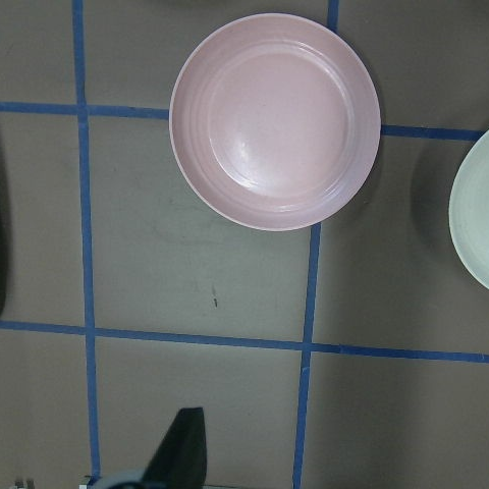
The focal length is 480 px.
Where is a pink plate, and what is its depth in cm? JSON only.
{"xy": [275, 120], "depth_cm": 46.2}
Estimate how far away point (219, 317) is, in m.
0.515
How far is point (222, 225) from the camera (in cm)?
49.1
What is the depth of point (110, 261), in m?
0.502
